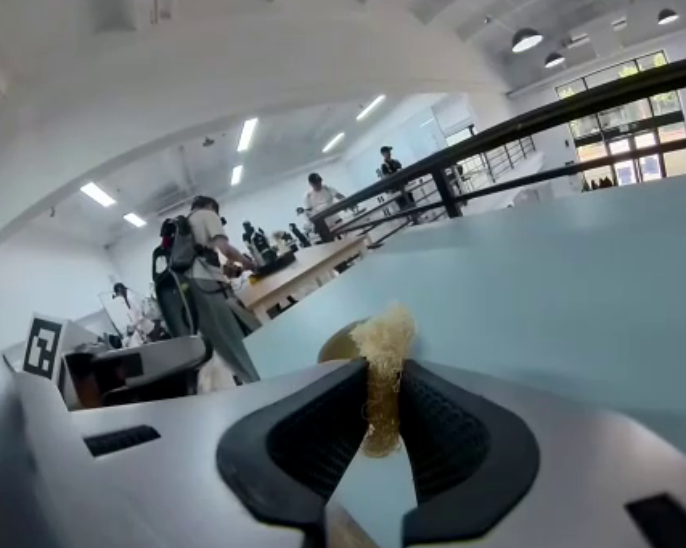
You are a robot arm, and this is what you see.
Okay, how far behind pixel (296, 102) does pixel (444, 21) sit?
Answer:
0.50 m more distance.
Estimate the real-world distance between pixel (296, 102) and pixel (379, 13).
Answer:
Approximately 2.32 m.
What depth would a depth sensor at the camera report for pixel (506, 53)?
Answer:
Maybe 3.54 m.
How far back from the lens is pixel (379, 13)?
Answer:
It's roughly 2.43 m from the lens.
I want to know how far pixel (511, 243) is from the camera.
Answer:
Roughly 0.45 m.
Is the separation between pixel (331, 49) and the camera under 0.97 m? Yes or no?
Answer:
no
